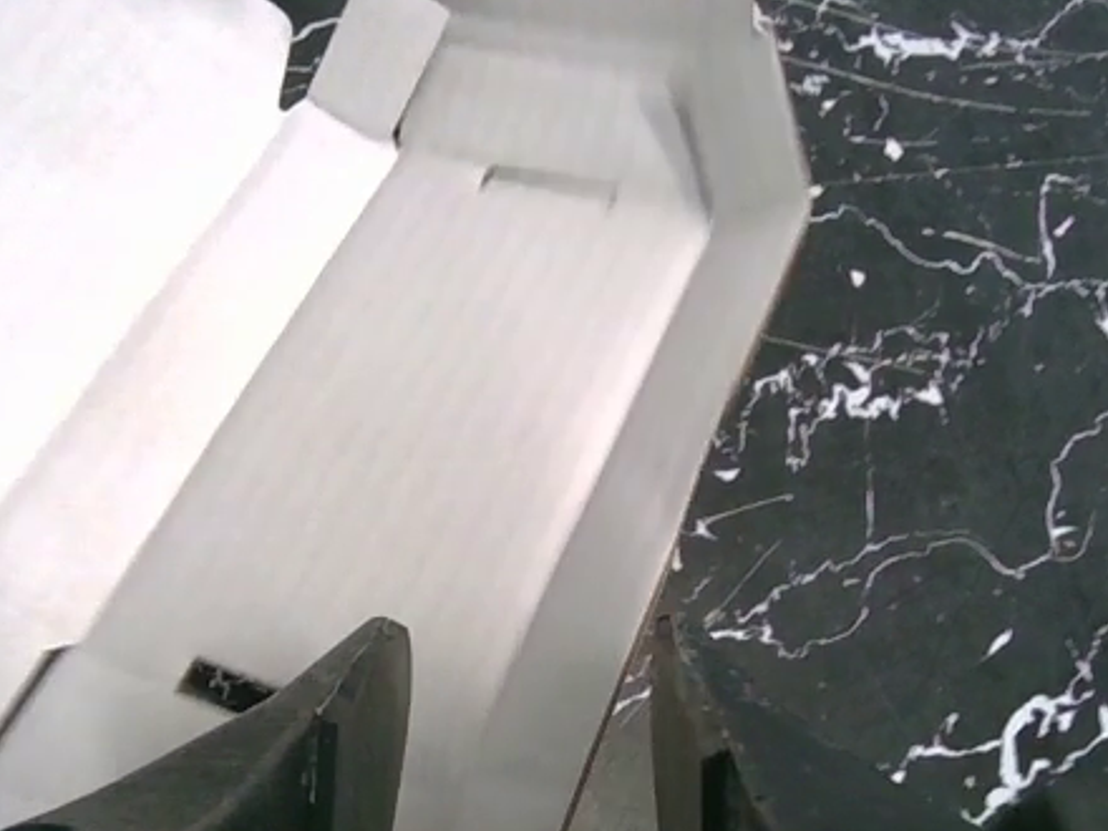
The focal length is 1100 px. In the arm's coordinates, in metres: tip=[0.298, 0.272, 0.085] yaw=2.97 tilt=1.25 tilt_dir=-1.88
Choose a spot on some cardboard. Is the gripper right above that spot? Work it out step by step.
Cardboard: pixel (285, 373)
Spot straight below the gripper: (469, 675)
Error right in the picture ≈ -0.027 m
Error up in the picture ≈ 0.066 m
Picture right, in the arm's axes = (cos(yaw), sin(yaw)) = (cos(2.97), sin(2.97)) = (-0.985, 0.171)
Picture up, in the arm's axes = (-sin(yaw), cos(yaw)) = (-0.171, -0.985)
Move = error right * picture right + error up * picture up = -0.027 * (-0.985, 0.171) + 0.066 * (-0.171, -0.985) = (0.015, -0.070) m
Goal = tip + move = (0.298, 0.272) + (0.015, -0.070) = (0.313, 0.202) m
Distance to move = sqrt(0.015^2 + (-0.070)^2) = 0.072 m
Lined up (within 0.02 m)? 0.072 >= 0.02, so no
